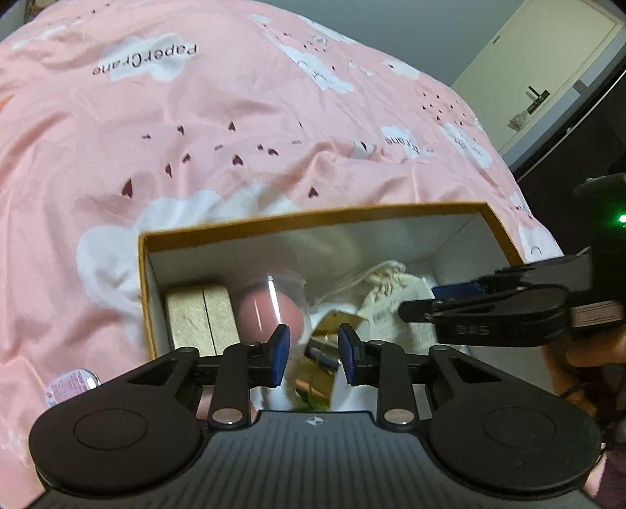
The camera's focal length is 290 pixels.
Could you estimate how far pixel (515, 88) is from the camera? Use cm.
154.0
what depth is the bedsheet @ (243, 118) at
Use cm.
34.9
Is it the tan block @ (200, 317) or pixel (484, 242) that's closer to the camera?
tan block @ (200, 317)
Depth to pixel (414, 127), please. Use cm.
64.5
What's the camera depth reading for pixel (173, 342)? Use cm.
16.0
